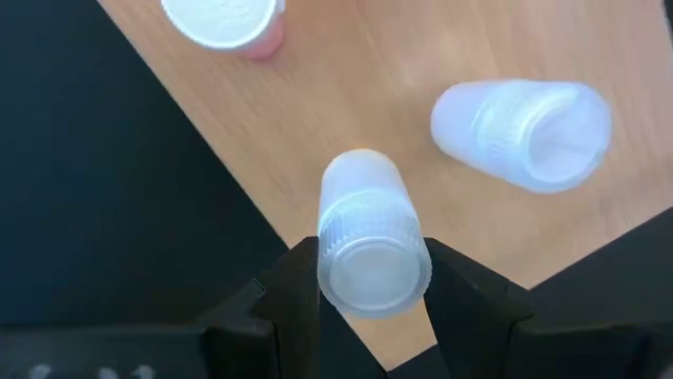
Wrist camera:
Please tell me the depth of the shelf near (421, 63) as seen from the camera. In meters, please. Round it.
It's roughly 0.15 meters from the lens.
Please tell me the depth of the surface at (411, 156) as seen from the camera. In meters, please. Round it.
It's roughly 0.16 meters from the lens.
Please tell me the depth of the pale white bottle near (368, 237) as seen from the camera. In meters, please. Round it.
It's roughly 0.09 meters from the lens.
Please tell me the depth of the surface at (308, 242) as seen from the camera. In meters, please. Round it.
It's roughly 0.10 meters from the lens.
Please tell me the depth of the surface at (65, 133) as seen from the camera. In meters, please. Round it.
It's roughly 0.15 meters from the lens.
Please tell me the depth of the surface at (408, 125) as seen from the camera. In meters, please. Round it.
It's roughly 0.16 meters from the lens.
